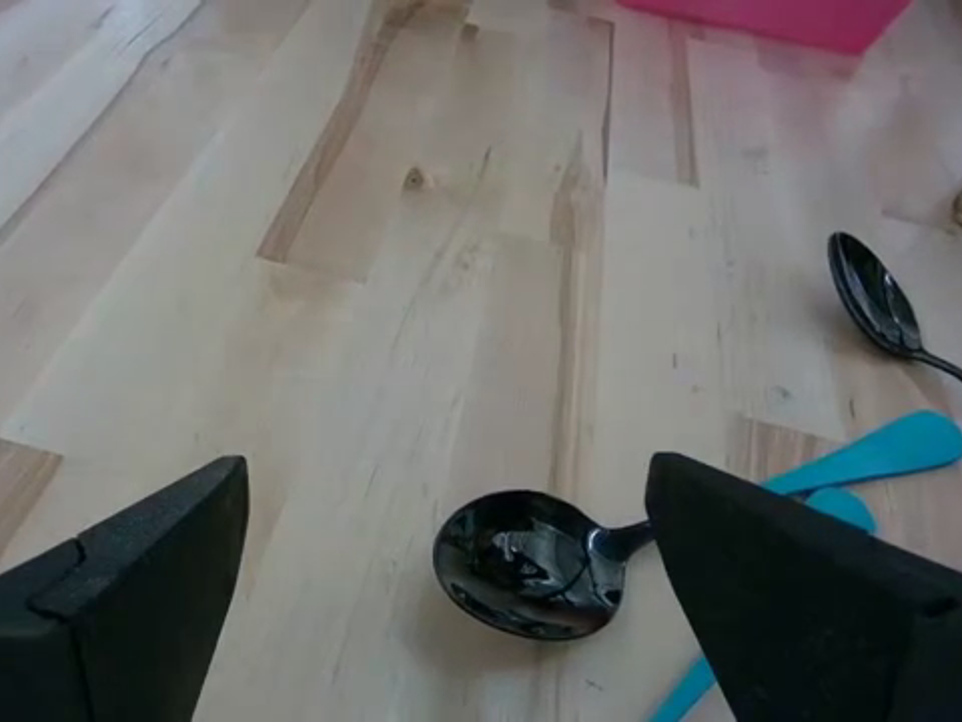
How far apart sideways are the gripper tips and the black-bowled spoon @ (872,297), and in what direction? Reply in plain English.
The lateral offset of the black-bowled spoon @ (872,297) from the gripper fingertips is 6.8 inches to the right.
How much reach is still needed along the approach axis to get level with the black-bowled spoon @ (872,297)? Reply in plain English.
In the gripper's forward direction, the gap from the tips to the black-bowled spoon @ (872,297) measures 5.6 inches.
